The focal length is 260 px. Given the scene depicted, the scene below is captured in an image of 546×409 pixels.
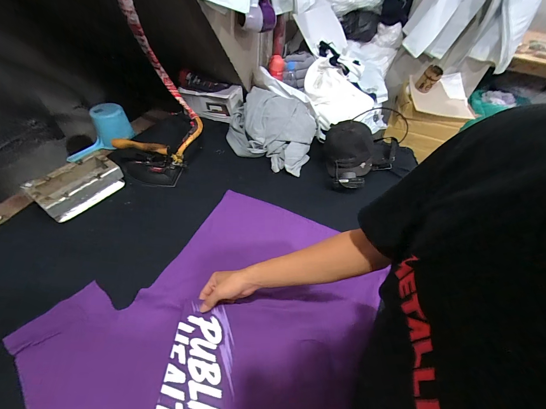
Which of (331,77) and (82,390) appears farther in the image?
(331,77)

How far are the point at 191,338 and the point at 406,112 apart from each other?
55.38 inches

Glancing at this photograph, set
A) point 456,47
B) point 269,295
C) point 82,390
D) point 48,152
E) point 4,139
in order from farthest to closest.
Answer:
point 456,47 → point 48,152 → point 4,139 → point 269,295 → point 82,390

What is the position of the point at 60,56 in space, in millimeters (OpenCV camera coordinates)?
(-762, -528, 921)

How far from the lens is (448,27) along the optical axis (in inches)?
47.39

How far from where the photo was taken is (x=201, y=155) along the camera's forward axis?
0.954 metres

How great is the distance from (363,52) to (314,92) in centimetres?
50.8

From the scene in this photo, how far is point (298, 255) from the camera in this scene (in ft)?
1.724

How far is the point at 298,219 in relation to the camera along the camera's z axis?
2.516ft

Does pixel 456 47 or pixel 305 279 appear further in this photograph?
pixel 456 47

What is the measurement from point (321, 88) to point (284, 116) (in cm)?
23.0

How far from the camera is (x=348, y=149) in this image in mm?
873

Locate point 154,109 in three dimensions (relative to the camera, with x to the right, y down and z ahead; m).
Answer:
(-0.524, -0.419, 1.134)

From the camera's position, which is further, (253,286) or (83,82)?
(83,82)

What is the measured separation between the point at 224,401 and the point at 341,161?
0.718m

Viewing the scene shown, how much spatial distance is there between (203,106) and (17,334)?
87.3cm

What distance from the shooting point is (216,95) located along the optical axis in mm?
1010

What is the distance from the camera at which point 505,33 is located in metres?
1.140

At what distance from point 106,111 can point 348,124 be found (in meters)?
0.863

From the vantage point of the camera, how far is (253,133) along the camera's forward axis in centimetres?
90.7

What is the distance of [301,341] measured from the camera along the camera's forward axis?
21.99 inches

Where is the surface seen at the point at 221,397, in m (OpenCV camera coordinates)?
(-0.096, 0.363, 0.484)

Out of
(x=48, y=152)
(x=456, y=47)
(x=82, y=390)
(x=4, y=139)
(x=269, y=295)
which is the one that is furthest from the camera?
(x=456, y=47)
